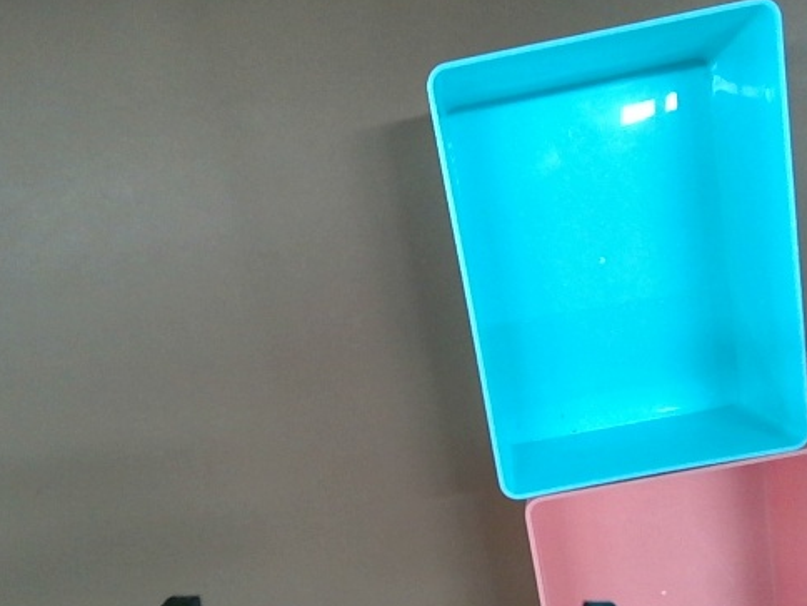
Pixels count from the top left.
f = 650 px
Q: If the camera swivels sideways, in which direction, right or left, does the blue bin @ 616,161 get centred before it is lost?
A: Right.
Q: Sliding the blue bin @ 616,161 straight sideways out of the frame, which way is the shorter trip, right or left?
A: Right.
